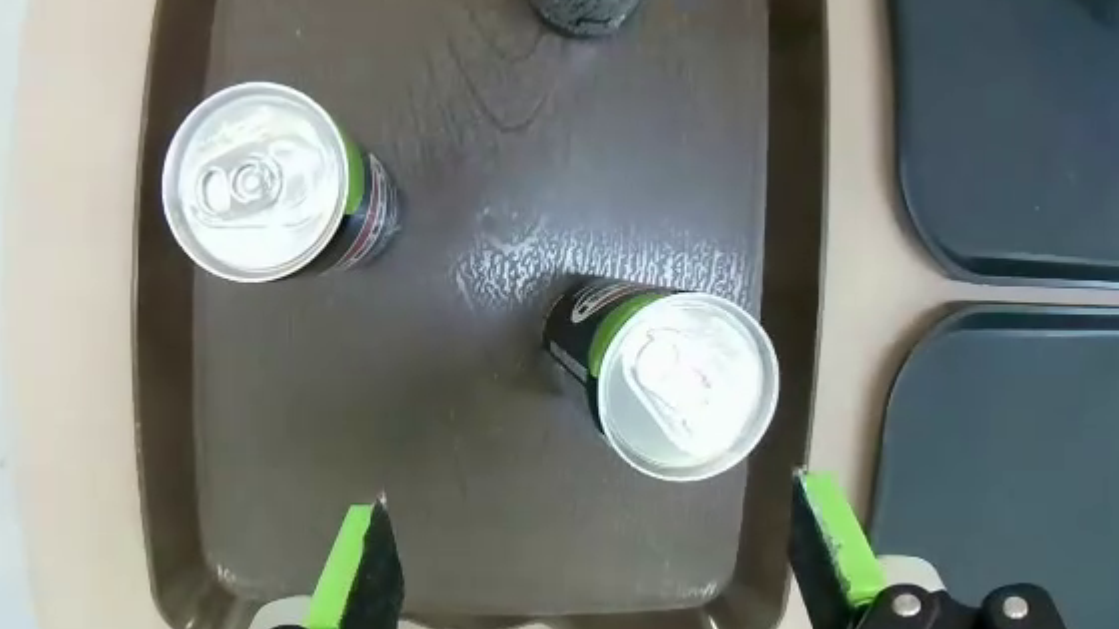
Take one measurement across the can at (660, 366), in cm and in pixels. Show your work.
Actual size ≈ 5.0 cm
Edges: (645, 474), (672, 292)
Size in the image = sqrt((672 - 645)^2 + (474 - 292)^2) = 184 px
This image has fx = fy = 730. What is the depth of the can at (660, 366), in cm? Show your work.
Depth = focal length * actual size / size in the image = 730 * 5.0 / 184 = 19.8 cm
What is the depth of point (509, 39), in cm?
29.5
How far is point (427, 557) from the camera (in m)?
0.31
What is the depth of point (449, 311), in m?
0.30
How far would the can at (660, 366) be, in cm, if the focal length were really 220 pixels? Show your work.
Depth = focal length * actual size / size in the image = 220 * 5.0 / 184 = 6.0 cm
